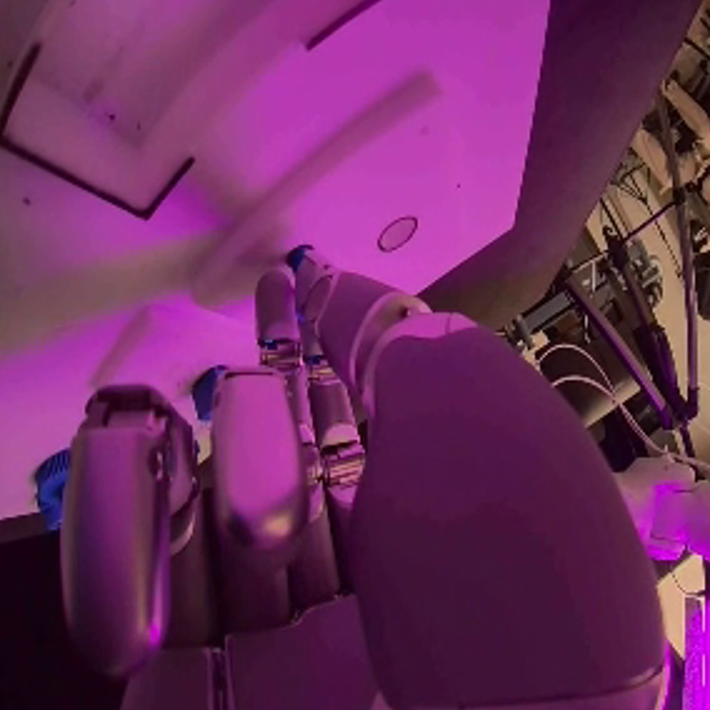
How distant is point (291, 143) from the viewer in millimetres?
100

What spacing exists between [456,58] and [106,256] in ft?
0.414

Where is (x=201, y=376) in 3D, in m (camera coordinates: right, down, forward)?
(-0.086, 0.008, 0.178)

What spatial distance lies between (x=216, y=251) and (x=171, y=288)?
0.88 inches

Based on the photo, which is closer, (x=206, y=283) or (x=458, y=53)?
(x=458, y=53)

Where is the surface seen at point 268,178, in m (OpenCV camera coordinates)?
(-0.030, -0.048, 0.107)

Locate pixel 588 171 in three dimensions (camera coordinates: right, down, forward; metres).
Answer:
(0.184, -0.125, 0.218)

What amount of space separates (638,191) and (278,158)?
2.991 metres

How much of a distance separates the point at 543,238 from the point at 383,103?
278mm

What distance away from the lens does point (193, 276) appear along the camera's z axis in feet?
0.411

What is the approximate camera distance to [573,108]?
0.145 metres

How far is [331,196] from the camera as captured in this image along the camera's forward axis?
0.401 feet

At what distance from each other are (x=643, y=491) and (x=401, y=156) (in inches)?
18.77

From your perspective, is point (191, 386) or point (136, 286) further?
point (191, 386)

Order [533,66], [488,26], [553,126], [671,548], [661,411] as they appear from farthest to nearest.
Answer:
[661,411], [671,548], [553,126], [533,66], [488,26]

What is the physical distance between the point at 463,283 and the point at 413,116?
0.208 m

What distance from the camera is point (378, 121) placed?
0.106 meters

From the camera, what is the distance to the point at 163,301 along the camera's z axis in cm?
12.5

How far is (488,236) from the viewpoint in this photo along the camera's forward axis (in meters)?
0.237

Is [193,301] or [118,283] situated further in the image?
[193,301]

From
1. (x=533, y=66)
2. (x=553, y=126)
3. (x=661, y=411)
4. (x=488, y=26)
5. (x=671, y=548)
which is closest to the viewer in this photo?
(x=488, y=26)

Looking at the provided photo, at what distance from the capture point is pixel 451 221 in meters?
0.189

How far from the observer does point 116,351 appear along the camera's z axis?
129 millimetres
